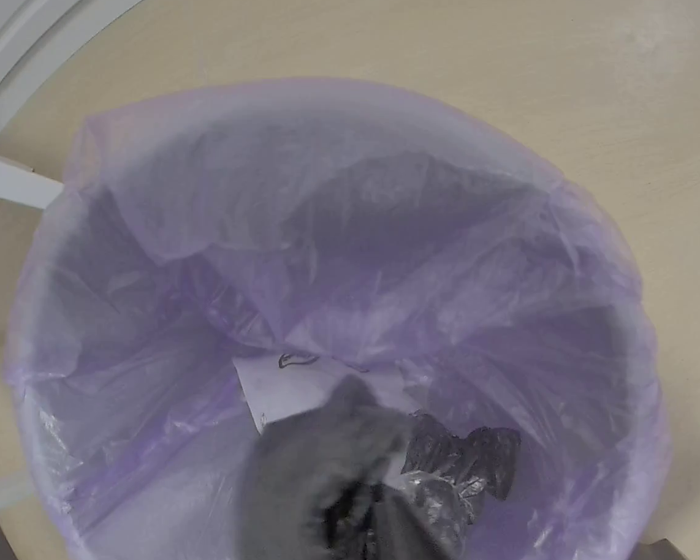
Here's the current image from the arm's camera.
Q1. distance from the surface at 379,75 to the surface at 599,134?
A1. 262mm

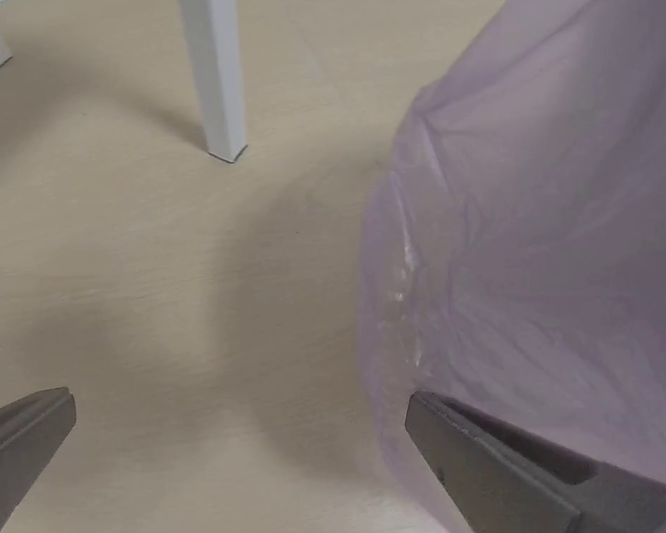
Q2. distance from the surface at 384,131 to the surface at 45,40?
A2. 453mm

